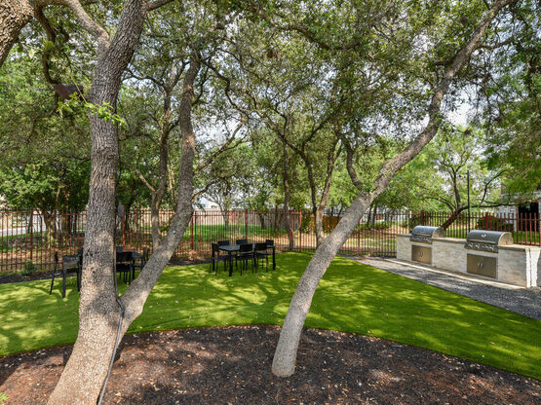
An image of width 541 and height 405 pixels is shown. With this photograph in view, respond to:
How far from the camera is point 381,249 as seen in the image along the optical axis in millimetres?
17347

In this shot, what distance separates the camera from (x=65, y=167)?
53.3ft

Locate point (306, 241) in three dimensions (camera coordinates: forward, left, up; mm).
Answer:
(21007, -2688, -2900)

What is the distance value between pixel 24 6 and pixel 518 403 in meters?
5.71

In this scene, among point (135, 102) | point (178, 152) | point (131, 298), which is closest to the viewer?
point (131, 298)

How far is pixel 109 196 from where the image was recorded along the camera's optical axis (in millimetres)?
3452

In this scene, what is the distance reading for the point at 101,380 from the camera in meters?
3.12

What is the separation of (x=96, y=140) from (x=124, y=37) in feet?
4.20

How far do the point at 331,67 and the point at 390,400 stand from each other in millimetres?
6989

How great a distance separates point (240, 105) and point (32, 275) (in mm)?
9760

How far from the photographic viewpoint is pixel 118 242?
14.4 metres

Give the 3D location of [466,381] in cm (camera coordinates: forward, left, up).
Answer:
(359, -251, -229)

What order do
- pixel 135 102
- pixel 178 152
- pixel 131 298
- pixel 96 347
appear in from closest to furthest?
pixel 96 347, pixel 131 298, pixel 135 102, pixel 178 152

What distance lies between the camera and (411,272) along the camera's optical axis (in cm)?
1059

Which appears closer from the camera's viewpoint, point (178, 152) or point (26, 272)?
point (26, 272)

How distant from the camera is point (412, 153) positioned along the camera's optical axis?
4672mm

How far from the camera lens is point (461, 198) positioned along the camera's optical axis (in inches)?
946

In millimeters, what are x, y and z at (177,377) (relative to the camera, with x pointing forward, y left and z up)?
(3750, 1194, -2267)

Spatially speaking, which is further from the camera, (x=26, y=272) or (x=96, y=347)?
(x=26, y=272)

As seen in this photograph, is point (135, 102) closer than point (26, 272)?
No

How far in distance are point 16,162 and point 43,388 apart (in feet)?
39.2

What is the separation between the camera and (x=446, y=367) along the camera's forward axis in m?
3.91

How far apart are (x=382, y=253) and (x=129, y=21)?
14914mm
